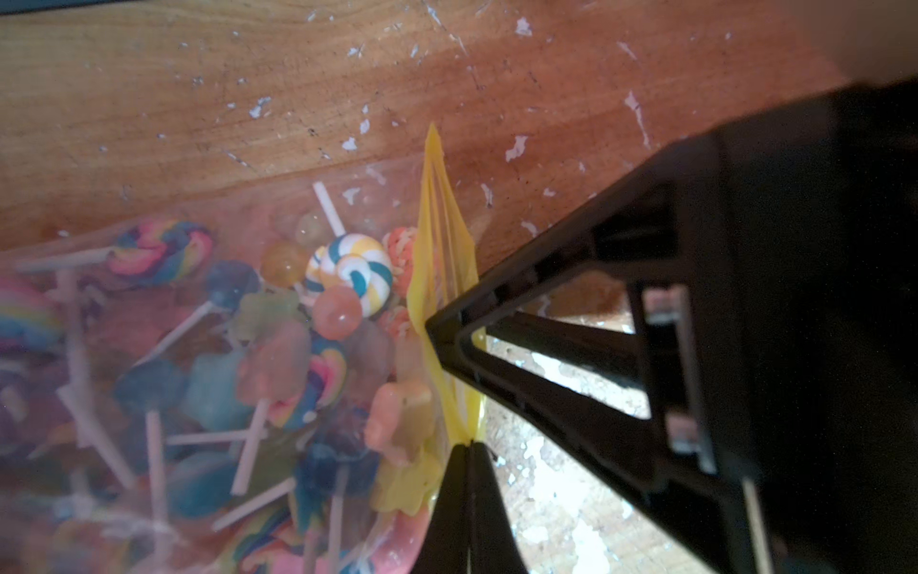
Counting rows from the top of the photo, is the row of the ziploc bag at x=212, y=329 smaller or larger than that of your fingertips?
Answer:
Smaller.
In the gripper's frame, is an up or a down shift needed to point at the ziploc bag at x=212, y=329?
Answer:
Up.
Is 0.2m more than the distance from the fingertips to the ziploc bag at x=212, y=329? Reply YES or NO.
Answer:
YES.
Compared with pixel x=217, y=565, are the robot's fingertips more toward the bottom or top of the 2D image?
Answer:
Top.
